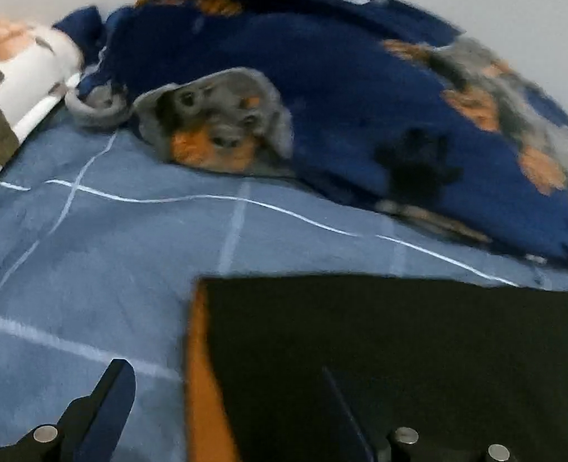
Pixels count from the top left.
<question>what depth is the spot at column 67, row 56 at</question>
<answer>About 27.0 cm.</answer>
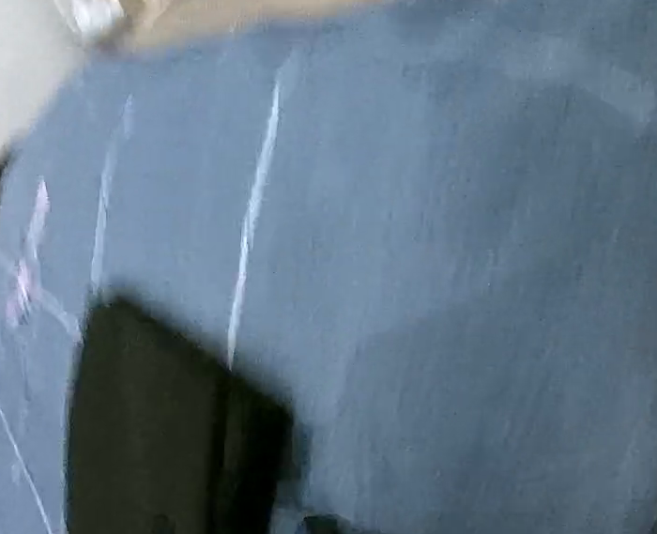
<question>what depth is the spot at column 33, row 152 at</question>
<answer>About 43.2 cm.</answer>
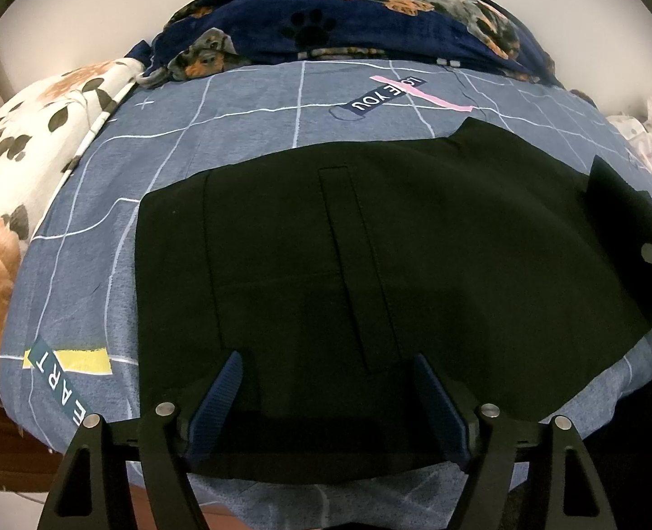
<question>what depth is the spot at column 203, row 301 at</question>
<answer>About 12.2 cm.</answer>
